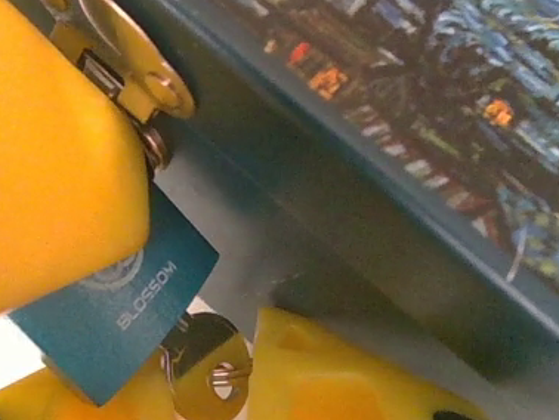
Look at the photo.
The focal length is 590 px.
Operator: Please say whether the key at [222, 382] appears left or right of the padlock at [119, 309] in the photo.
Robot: Right.
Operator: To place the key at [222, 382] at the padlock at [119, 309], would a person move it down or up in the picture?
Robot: Up.
